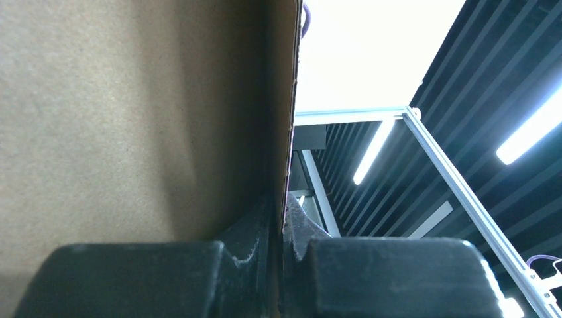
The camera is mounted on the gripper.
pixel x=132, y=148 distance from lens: 11.5 cm
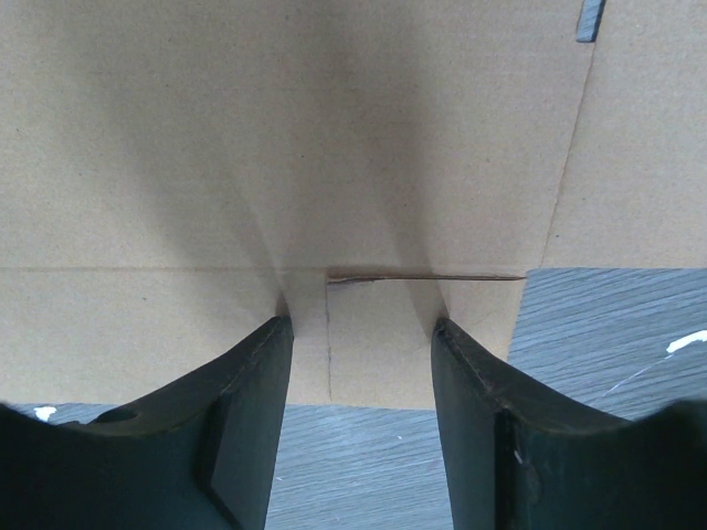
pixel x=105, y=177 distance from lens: 12.0 cm
